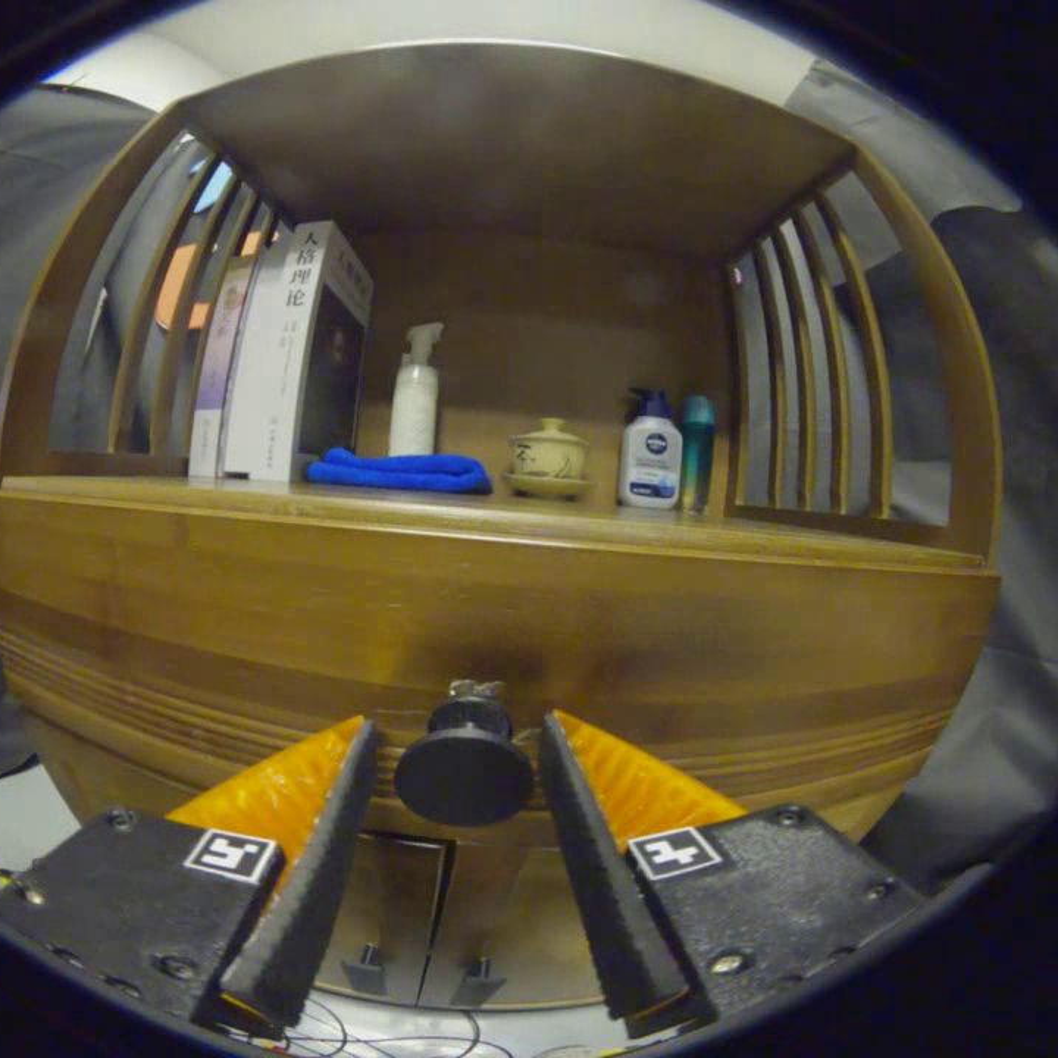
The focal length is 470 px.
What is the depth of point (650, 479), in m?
0.45
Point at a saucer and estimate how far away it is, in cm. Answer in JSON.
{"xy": [545, 485], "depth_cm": 41.5}
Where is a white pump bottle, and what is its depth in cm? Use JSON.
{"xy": [650, 453], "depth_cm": 44.6}
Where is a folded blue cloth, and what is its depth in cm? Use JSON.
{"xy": [400, 473], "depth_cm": 34.8}
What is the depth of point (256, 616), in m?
0.15
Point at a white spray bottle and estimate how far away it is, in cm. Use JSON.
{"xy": [416, 396], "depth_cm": 44.7}
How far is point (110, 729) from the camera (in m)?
0.15
